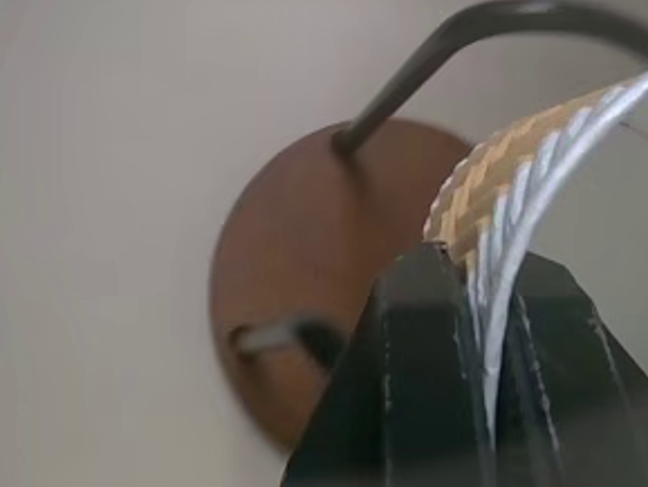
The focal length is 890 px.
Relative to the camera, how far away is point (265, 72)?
0.27 meters

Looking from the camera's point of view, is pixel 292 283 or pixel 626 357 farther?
pixel 292 283

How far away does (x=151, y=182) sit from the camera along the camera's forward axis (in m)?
0.26

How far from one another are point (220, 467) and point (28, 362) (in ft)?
0.20

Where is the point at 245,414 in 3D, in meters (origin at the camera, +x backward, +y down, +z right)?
(-0.258, 0.048, -0.022)

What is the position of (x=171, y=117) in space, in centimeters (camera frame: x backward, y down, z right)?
(-26.3, -3.7, -4.5)

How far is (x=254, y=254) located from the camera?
25.8 centimetres

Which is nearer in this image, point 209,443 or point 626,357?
point 626,357

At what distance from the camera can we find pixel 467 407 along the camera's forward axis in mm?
65

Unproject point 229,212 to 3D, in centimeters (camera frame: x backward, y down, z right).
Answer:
(-26.1, -0.9, -2.7)

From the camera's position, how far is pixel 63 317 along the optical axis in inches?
9.87

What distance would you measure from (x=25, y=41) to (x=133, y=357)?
9.7 centimetres

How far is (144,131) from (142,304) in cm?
5.0

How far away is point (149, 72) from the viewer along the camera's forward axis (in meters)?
0.26

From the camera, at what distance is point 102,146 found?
0.26m

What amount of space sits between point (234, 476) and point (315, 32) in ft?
0.44

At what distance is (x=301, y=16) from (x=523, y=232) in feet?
0.69

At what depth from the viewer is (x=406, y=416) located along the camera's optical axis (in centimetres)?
6.4

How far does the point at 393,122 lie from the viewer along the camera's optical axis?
0.27 metres

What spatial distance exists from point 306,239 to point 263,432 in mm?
57
